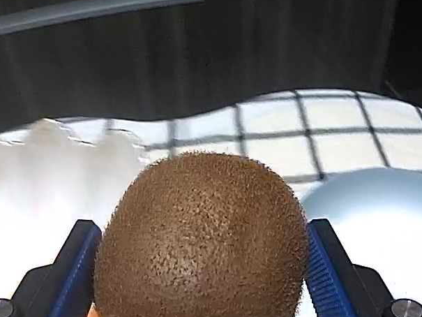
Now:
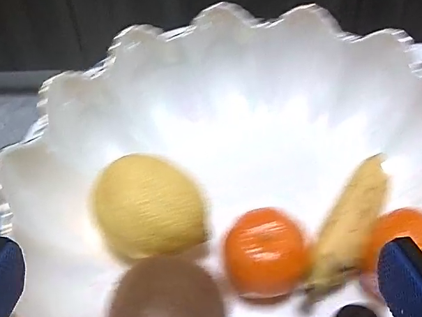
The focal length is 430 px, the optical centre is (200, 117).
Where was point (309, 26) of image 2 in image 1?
[51, 137]
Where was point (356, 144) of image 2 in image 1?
hidden
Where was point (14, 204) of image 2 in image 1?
out of view
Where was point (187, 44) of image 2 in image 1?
out of view
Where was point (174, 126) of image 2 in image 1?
out of view
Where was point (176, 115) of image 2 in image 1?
out of view
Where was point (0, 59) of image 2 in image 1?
out of view
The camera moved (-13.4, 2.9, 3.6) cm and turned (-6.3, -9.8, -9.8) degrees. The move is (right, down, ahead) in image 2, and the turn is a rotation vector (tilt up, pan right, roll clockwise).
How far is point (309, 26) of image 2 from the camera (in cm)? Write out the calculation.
Same point in image 1: (51, 137)
Lens distortion: too large to triangulate
Estimated depth ≈ 29.1 cm
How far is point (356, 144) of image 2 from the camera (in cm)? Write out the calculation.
Same point in image 1: hidden, so can't triangulate
Estimated depth ≈ 28.1 cm
